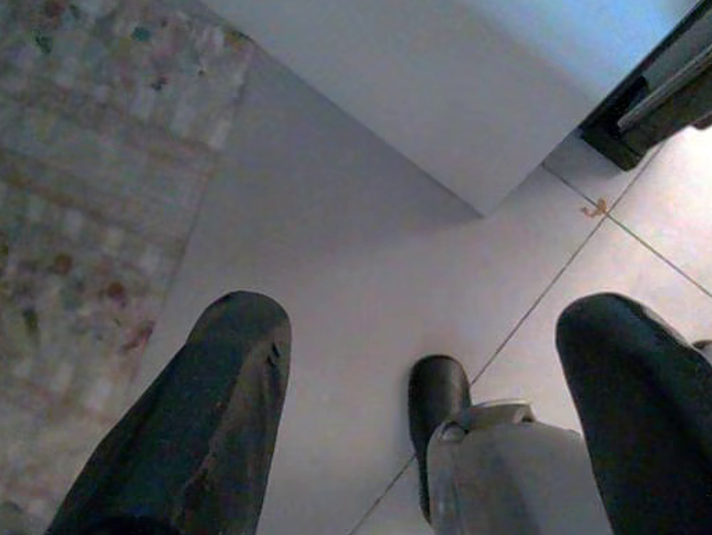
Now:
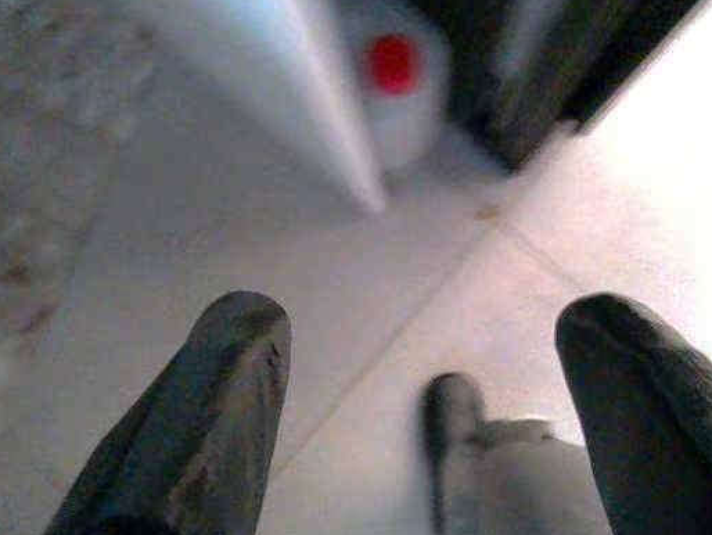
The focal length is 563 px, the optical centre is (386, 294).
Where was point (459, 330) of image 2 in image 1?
hidden
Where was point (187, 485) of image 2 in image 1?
on the gripper
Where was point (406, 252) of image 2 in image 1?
[517, 252]
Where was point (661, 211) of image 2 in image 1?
out of view
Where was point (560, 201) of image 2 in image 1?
[669, 195]
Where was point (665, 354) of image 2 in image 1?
on the gripper
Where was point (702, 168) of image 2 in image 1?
out of view
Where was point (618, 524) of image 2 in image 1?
on the gripper
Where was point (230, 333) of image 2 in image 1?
on the gripper
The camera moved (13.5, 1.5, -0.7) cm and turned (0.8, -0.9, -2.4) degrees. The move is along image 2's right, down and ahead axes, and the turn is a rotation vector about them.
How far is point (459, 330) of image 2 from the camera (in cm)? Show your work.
Match in image 1: hidden, so can't triangulate
Depth by eye ~ 62.2 cm
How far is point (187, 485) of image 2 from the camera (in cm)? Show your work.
Match in image 1: it moves with the camera, so can't triangulate
Depth by eye ~ 5.8 cm
